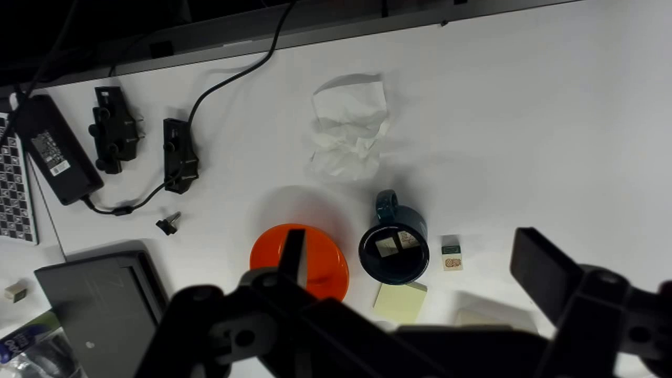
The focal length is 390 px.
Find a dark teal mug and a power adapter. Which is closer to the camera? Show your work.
Dark teal mug: at (415, 220), depth ≈ 57.2 cm
Power adapter: at (55, 150), depth ≈ 67.1 cm
Depths: 57.2 < 67.1
Closer to the camera: dark teal mug
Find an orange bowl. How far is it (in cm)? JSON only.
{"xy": [332, 252], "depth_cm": 65.1}
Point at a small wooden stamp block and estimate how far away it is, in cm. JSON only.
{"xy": [451, 262], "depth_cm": 60.8}
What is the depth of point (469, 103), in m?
0.546
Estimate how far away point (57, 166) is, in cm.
68.0
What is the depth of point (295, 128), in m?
0.606
